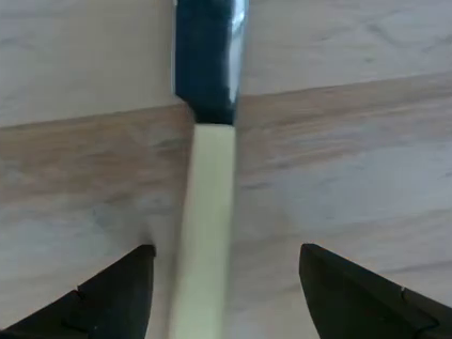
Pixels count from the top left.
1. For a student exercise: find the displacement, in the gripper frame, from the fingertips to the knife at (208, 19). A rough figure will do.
left: 1cm; up: 7cm; back: 1cm
